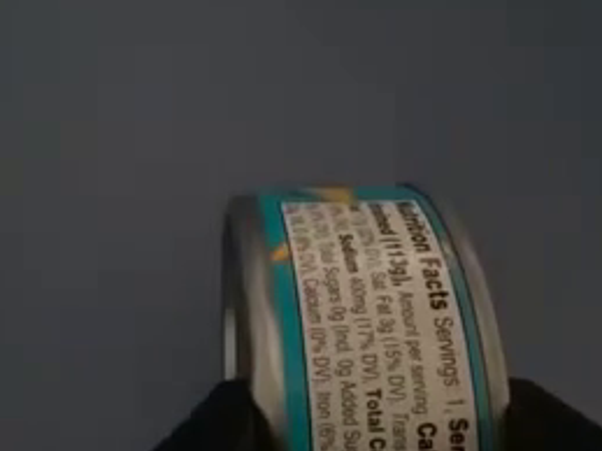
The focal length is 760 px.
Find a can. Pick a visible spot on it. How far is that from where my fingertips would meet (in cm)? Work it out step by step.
Where the fingertips would meet: pixel (361, 414), depth ≈ 10.9 cm
Can: pixel (359, 315), depth ≈ 9.8 cm
Forward = object depth - fingertip depth = 9.8 - 10.9 = -1.1 cm
Right of the fingertips ≈ -0.1 cm
Down from the fingertips ≈ -1.5 cm
Straight-line distance = √(forward² + right² + down²) = √((-1.1)² + (-0.1)² + (-1.5)²) = 1.9 cm
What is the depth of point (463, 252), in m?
0.11
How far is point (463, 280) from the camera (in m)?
0.10
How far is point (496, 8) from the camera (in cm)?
22.7
